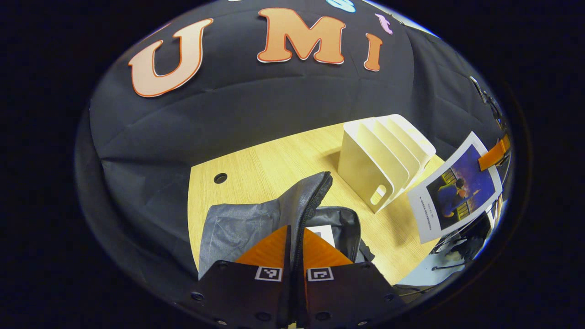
Is the spot at pixel (x=200, y=216) nearer the camera than the spot at pixel (x=340, y=91) is?
Yes.
The spot at pixel (x=337, y=169) — depth?
20.5 in.
What's the additional depth of the spot at pixel (x=183, y=156) compared with the spot at pixel (x=194, y=252)?
8.4 in.
distance from camera to the spot at pixel (x=231, y=66)?
13.3 in.
Report the depth value at the spot at pixel (x=265, y=93).
18.7 in.
how far apart the spot at pixel (x=340, y=91) and the spot at pixel (x=183, y=156)
31.5 in.
